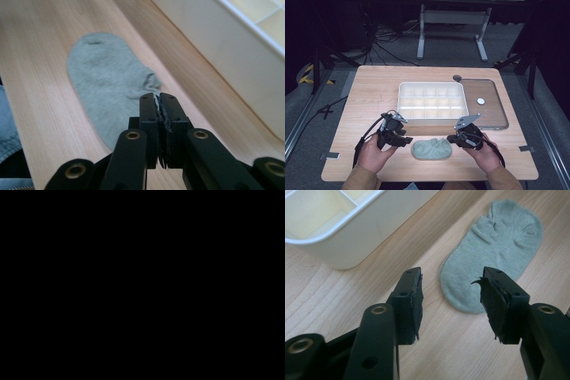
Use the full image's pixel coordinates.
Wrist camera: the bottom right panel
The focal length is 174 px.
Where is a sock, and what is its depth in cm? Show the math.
Pixel: (493, 248)
Edges: (463, 237), (517, 278)
Apparent size = sqrt((517 - 463)^2 + (278 - 237)^2) = 68 px
Real size: about 8.2 cm
Depth = focal length * real size / apparent size = 174 * 8.2 / 68 = 21.0 cm
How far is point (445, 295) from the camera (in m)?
0.19
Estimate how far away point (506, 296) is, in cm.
8.0
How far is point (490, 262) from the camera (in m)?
0.21
